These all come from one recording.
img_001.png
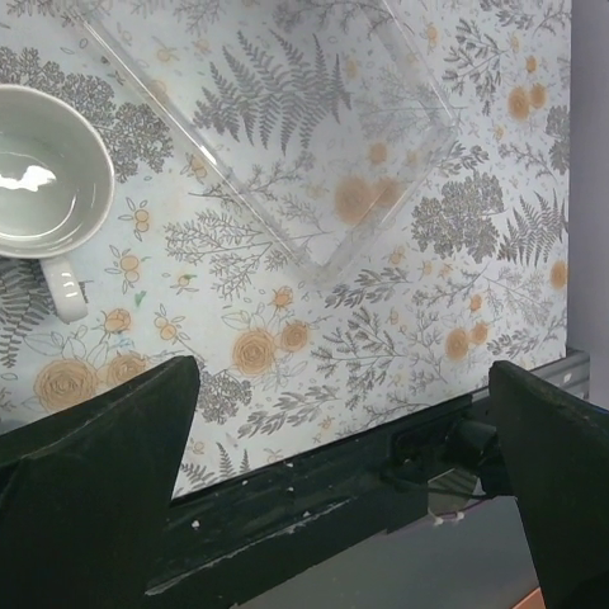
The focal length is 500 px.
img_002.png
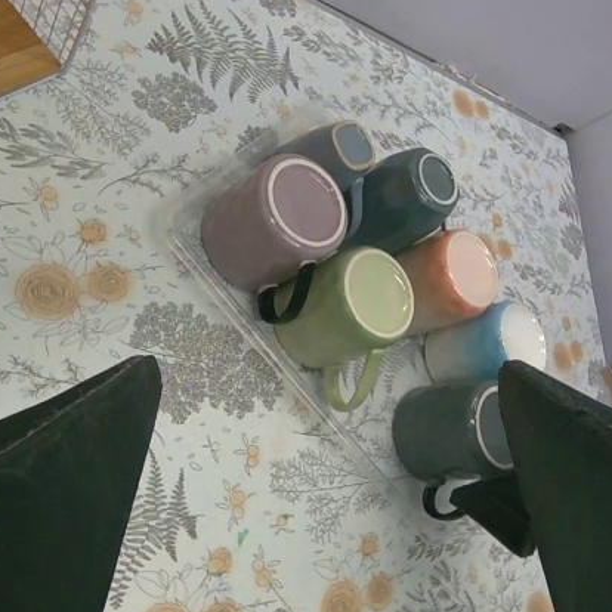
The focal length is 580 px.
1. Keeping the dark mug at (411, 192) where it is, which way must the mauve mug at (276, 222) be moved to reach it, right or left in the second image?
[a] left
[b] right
b
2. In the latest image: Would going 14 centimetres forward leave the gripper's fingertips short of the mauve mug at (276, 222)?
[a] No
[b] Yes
b
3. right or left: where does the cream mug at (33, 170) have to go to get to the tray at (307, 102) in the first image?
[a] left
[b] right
b
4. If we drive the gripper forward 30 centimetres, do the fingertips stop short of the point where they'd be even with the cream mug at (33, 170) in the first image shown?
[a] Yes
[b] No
b
